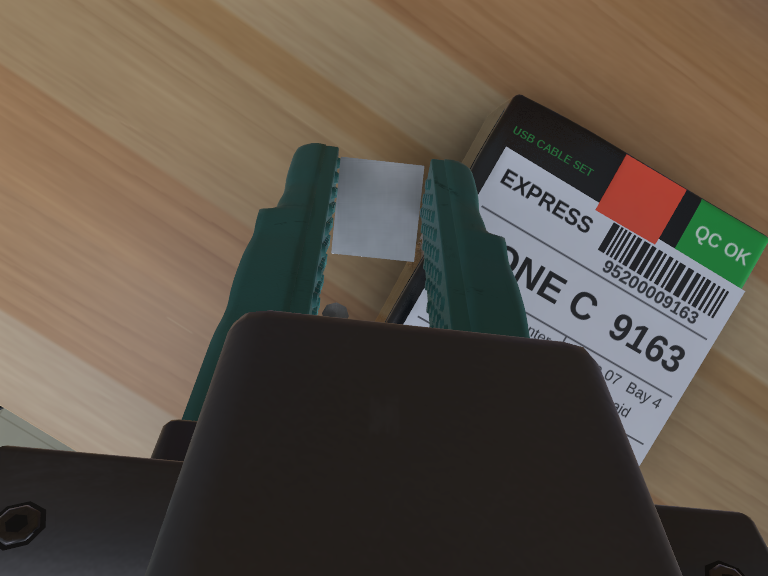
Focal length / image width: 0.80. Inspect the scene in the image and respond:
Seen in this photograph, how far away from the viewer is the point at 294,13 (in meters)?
0.24

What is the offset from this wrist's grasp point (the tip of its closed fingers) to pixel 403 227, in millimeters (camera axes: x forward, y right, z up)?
(5, 6, -12)

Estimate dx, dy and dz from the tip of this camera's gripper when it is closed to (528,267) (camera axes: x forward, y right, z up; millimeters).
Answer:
(41, 49, -22)

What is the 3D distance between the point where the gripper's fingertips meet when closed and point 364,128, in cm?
8.3

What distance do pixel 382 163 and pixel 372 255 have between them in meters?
0.03

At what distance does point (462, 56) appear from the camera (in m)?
0.24

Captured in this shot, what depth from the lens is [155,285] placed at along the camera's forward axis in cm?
24.2

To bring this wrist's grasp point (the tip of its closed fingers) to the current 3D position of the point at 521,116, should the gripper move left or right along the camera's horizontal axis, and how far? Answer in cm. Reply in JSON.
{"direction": "right", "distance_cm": 4.6}

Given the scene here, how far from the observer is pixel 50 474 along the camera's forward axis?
0.06m

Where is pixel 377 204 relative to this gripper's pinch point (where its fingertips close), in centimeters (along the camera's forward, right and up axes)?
(0.4, -0.1, -0.6)

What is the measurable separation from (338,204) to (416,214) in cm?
2.2

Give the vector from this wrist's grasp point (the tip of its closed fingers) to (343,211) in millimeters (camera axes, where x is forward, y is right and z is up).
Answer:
(4, -10, -8)

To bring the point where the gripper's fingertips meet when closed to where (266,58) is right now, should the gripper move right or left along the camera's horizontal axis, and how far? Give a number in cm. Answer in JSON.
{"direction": "left", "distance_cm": 4.5}

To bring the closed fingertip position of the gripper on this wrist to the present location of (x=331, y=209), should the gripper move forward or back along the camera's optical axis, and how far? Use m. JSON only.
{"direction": "back", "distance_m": 0.030}

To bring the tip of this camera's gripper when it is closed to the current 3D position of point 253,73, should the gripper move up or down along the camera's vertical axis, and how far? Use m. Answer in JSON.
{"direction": "up", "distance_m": 0.054}

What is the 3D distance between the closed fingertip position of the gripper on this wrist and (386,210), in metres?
0.009

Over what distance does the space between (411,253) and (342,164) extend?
0.03 metres

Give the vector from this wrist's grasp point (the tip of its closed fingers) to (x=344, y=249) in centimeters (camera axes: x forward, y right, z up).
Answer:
(0.5, -1.0, -1.8)

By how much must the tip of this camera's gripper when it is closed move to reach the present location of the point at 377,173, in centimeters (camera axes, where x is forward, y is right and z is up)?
(0.3, -0.1, 0.3)

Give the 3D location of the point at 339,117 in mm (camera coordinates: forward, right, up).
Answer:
(241, -17, 67)
